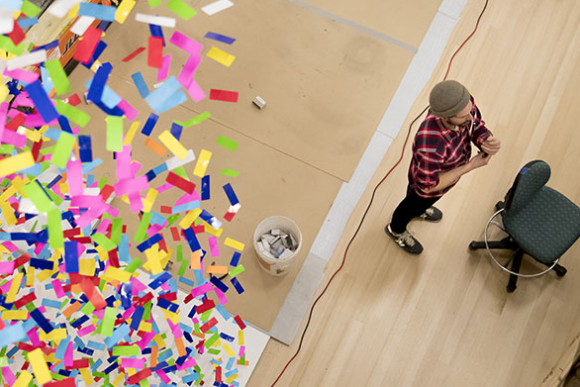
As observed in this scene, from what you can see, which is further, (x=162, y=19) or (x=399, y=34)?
(x=399, y=34)

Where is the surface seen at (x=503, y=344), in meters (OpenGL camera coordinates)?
(1.00, -0.71, -3.47)

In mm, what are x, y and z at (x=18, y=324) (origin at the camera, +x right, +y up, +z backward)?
(-832, -402, -2072)

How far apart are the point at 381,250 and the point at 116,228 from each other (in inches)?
63.2

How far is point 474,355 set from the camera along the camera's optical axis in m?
3.43

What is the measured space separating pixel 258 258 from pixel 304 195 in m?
0.45

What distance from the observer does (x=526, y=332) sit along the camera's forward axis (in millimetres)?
3502

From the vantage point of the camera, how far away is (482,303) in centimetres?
353

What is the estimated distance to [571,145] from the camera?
153 inches

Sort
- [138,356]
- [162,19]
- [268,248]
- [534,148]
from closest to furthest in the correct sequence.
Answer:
1. [162,19]
2. [138,356]
3. [268,248]
4. [534,148]

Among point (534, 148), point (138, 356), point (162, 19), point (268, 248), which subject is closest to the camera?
point (162, 19)

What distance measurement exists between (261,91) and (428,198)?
3.70 ft

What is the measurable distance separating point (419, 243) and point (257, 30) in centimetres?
144

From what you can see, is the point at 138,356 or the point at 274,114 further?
the point at 274,114

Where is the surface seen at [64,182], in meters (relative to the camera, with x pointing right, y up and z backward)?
(-0.80, 0.04, -2.40)

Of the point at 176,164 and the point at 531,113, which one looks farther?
the point at 531,113

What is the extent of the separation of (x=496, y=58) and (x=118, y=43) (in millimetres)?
2134

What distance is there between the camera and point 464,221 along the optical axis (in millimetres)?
3666

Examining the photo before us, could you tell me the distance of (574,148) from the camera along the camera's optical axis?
3.89 meters

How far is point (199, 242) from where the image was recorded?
299 cm

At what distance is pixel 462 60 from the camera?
3999mm

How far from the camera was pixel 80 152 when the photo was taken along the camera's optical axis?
6.29 feet

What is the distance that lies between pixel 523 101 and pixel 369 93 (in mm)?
854
